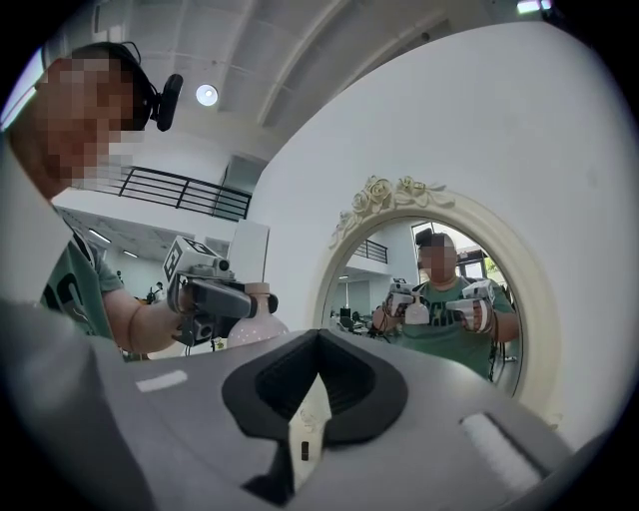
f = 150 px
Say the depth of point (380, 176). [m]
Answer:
0.304 meters.
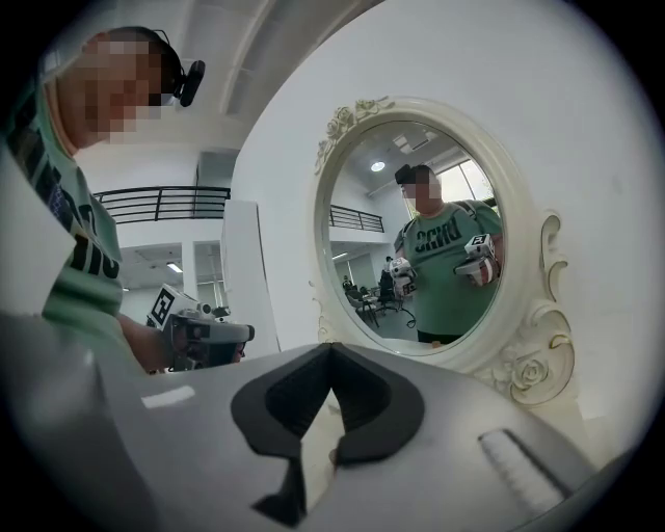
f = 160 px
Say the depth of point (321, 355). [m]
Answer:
0.097 meters.
